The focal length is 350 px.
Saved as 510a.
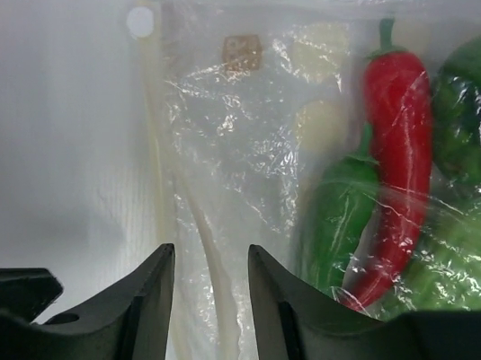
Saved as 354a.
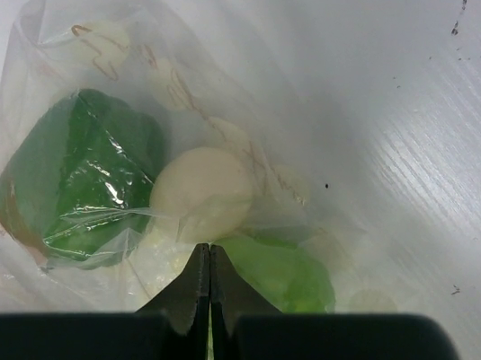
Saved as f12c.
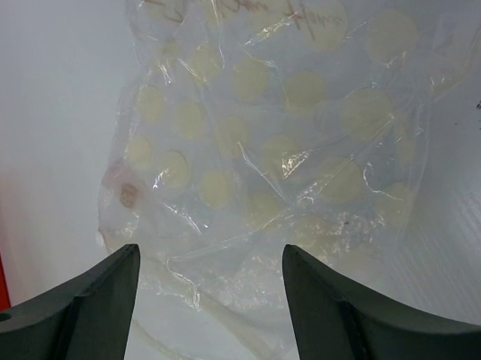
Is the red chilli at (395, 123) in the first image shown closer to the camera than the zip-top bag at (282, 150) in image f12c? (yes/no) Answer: Yes
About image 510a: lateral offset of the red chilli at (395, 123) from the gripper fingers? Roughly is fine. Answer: Right by 0.09 meters
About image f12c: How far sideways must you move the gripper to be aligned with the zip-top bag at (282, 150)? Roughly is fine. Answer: Right by 0.05 meters
